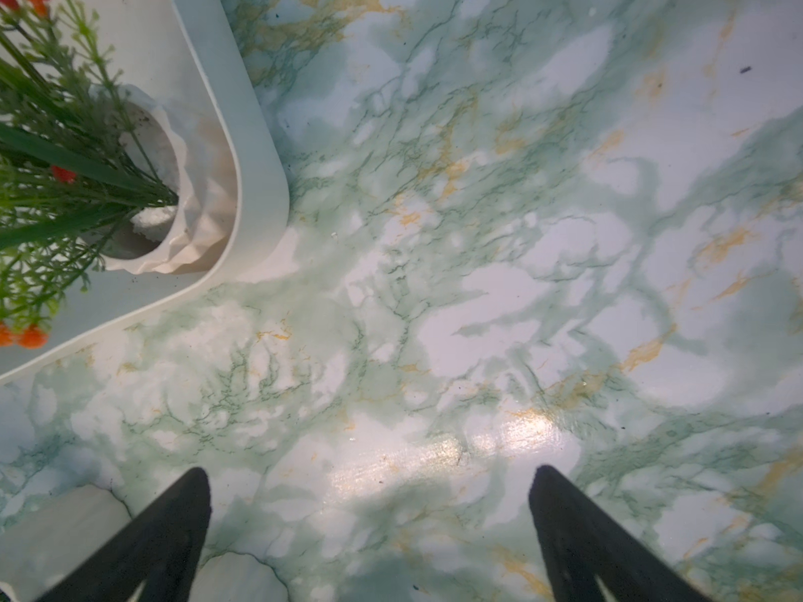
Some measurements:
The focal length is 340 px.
(1) How far ahead of the fingertips, in the direction they point, is the potted gypsophila at pixel (19, 164)?
Solution: 58 mm
(2) Is moving up or moving down in the wrist cam view what aims the gripper at the potted gypsophila at pixel (19, 164)?
Solution: Up
(3) Sideways move to line up with the potted gypsophila at pixel (19, 164), please.
Solution: Left 117 mm
